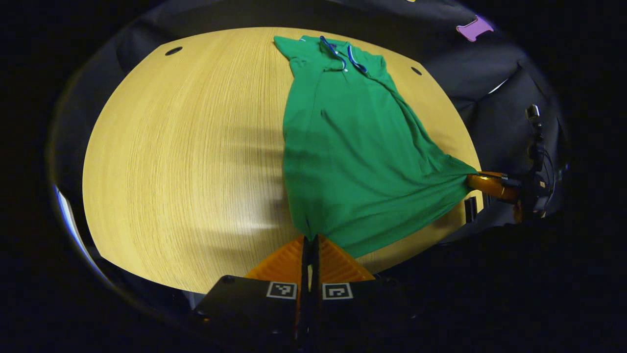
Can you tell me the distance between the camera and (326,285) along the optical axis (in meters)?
0.062

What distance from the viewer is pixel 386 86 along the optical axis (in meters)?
0.274

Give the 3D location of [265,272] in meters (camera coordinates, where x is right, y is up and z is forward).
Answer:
(-0.028, -0.065, 0.076)

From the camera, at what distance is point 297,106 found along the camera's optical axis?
209 mm

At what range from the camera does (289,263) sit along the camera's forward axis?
89 millimetres

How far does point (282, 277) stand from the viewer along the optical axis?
7.3 centimetres

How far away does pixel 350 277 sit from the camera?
0.236 ft

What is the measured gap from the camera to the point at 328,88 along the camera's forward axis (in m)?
0.230

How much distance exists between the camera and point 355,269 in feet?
0.258

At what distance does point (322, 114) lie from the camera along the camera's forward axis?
0.713ft
